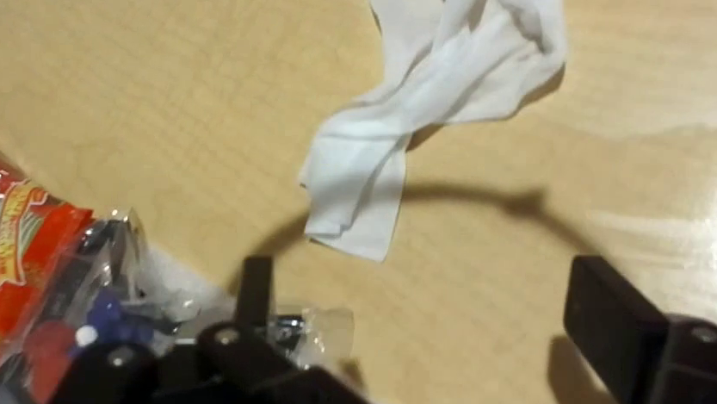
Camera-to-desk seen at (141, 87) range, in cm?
about 36.1 cm

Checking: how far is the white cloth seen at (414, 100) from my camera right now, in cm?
about 28.9 cm

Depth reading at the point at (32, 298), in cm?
about 30.2 cm

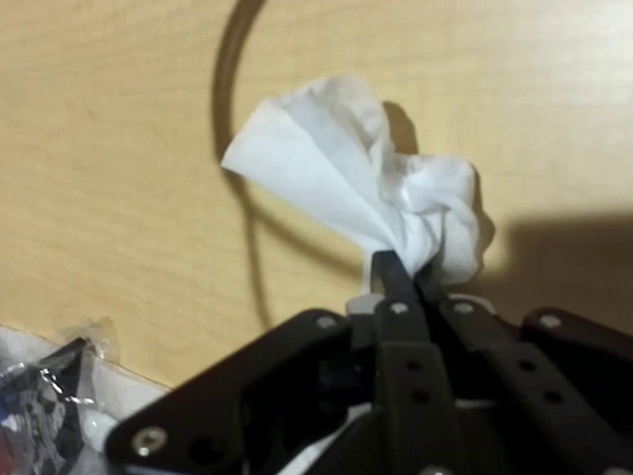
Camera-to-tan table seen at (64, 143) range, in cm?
about 27.2 cm

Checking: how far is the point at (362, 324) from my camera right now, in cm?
about 13.0 cm

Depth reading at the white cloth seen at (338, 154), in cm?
about 15.4 cm

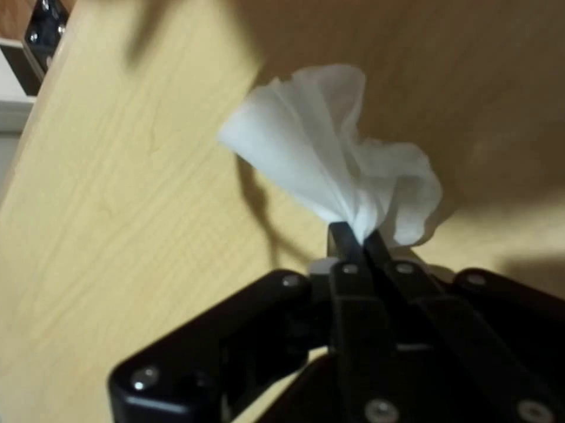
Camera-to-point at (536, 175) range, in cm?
about 14.6 cm

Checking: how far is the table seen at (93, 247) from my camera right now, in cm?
about 31.2 cm

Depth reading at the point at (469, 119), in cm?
about 15.6 cm

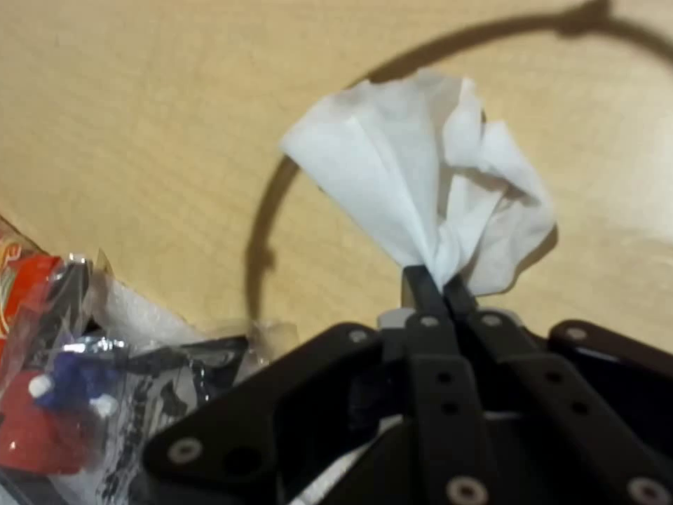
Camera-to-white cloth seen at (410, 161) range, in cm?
about 15.4 cm

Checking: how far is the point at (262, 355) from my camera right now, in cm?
about 21.3 cm

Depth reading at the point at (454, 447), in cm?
about 7.7 cm

